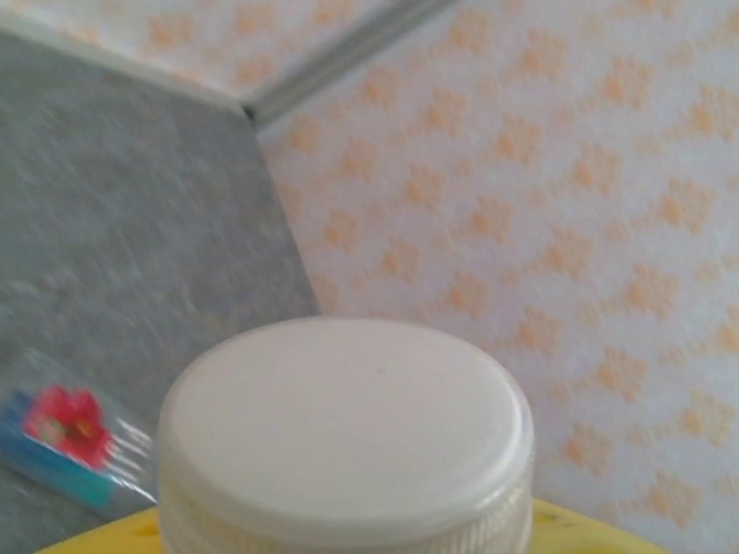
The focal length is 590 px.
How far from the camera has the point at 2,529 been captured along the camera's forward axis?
1.029 ft

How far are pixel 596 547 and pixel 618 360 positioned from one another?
0.62m

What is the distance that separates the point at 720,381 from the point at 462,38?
469mm

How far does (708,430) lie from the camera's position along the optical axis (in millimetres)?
609

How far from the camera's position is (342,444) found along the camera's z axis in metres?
0.06

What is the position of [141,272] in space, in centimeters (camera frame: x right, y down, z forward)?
(-19.2, -0.4, 48.6)

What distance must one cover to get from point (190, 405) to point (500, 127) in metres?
0.68

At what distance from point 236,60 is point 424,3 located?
231mm

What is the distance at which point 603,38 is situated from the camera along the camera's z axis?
640 mm

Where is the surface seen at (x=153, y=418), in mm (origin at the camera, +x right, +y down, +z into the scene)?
(-165, 108, 436)

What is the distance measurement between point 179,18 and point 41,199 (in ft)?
0.90

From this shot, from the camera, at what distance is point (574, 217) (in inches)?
25.90

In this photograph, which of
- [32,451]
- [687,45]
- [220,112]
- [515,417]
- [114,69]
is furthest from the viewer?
[220,112]

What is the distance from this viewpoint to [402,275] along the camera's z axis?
744mm

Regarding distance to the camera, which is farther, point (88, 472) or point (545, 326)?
point (545, 326)

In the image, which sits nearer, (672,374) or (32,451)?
(32,451)

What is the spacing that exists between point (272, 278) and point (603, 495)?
0.44 metres

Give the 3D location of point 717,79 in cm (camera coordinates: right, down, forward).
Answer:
(34.2, -19.4, 59.9)

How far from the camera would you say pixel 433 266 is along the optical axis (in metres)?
0.73

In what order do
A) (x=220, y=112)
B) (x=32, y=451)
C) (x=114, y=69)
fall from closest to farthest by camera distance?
(x=32, y=451) < (x=114, y=69) < (x=220, y=112)

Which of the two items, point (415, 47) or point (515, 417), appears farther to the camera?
point (415, 47)

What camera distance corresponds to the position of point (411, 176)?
73.6 cm

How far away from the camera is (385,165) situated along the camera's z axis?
750 mm
